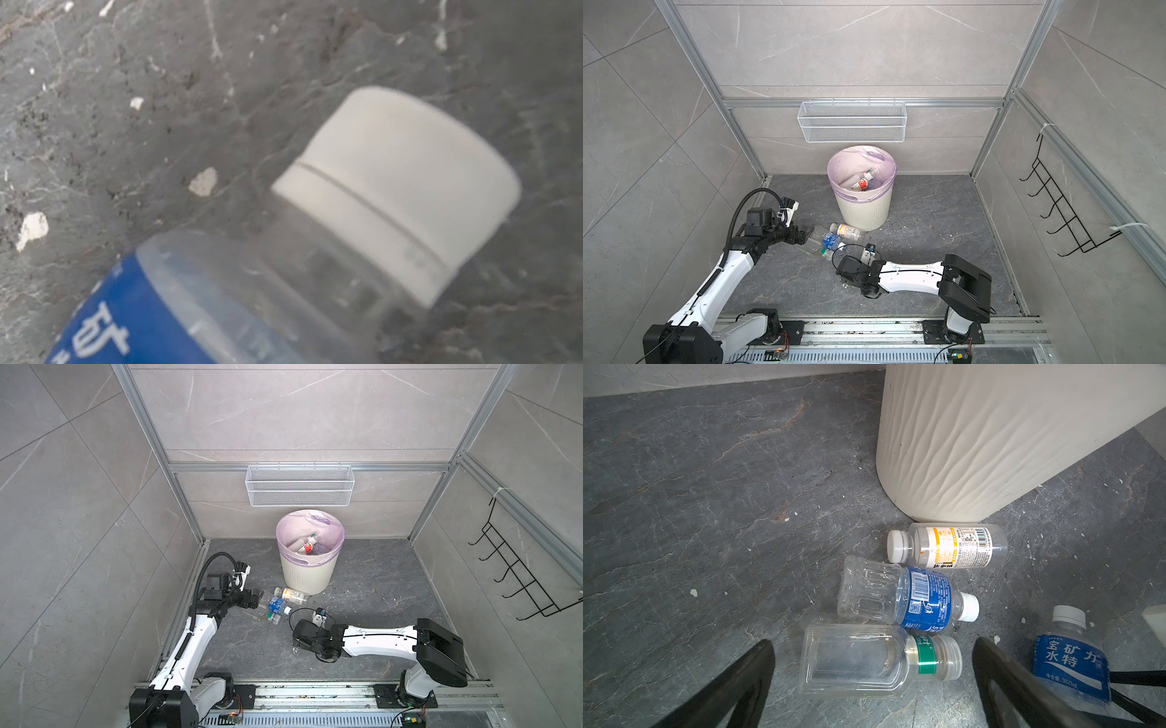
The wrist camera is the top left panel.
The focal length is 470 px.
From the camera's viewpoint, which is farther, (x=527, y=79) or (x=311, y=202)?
(x=527, y=79)

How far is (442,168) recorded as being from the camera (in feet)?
0.26

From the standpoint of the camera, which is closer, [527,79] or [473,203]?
[473,203]

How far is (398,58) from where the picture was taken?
0.417 feet

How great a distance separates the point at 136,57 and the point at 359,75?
0.06 m

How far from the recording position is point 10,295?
120mm

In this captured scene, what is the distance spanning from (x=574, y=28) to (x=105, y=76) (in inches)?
4.01

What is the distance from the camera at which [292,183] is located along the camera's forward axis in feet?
0.27

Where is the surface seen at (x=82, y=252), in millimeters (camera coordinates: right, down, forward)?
(-57, 17, 122)

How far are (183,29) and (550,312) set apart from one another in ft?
0.34

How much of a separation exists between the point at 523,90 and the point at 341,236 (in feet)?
0.21

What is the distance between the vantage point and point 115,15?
5.03 inches

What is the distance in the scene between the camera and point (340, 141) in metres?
0.08

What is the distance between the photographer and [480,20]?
128 mm

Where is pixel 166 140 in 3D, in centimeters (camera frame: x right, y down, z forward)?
(-3.2, -1.1, 12.5)

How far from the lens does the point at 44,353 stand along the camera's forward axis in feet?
0.39

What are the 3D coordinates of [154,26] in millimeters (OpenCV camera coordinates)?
(-36, -39, 128)

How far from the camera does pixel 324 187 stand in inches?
3.22

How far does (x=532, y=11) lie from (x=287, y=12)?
0.05 metres

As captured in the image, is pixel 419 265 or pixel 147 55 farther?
pixel 147 55
